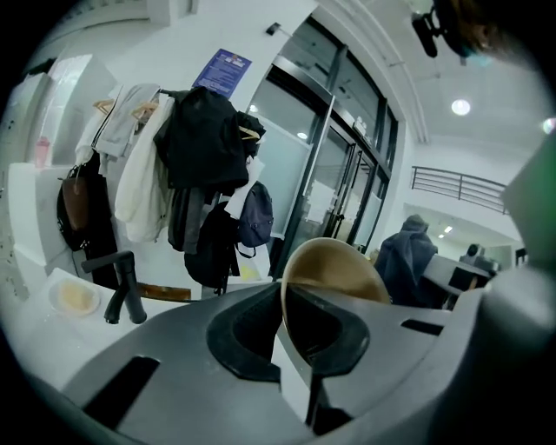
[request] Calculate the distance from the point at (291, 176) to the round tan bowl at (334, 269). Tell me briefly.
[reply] About 1.50 m apart.
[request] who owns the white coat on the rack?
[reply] I can't tell who owns the white coat from the photo.
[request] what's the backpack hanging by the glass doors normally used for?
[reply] It's used for carrying personal belongings on your back.
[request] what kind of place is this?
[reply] Indoor room, white walls, glass doors
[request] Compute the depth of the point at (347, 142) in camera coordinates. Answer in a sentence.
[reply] Its depth is about 1.78 m.
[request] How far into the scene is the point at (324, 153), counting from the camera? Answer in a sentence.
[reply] I'd say 1.63 m.
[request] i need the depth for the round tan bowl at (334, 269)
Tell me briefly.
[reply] Approximately 0.13 m.
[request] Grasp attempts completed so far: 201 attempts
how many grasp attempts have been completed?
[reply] 201 grasp attempts have been completed so far.
